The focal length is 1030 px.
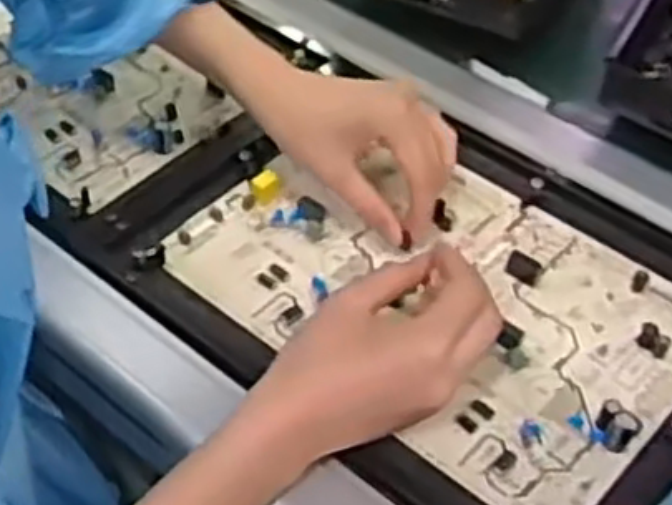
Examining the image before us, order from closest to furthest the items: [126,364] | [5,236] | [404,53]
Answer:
[5,236]
[126,364]
[404,53]

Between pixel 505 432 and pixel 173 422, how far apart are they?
17.5cm

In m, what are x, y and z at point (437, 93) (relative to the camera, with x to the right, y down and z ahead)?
(0.070, -0.112, 0.748)

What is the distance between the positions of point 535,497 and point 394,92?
238mm

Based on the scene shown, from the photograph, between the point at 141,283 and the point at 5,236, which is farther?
the point at 141,283

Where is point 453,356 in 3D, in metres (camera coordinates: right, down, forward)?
(0.054, 0.049, 0.490)

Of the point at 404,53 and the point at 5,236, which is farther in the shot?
the point at 404,53

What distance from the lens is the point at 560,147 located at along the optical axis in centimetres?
71.7

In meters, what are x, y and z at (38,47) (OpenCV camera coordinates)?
(-0.206, -0.142, 0.695)

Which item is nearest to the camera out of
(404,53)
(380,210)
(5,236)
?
(5,236)

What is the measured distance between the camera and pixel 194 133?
0.696m

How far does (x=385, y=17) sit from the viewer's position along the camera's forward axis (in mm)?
781

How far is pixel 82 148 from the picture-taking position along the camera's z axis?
680mm

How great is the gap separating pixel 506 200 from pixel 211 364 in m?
0.232

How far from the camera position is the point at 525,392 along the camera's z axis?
1.880 feet

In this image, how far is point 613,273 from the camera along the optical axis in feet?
2.096

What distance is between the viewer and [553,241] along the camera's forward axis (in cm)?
65.8

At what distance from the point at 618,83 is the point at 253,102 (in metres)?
0.227

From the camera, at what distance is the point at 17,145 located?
1.320ft

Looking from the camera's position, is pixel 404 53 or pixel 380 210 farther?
pixel 404 53

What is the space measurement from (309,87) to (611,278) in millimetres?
213

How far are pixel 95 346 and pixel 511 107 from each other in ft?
1.143

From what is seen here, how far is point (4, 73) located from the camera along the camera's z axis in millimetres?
728
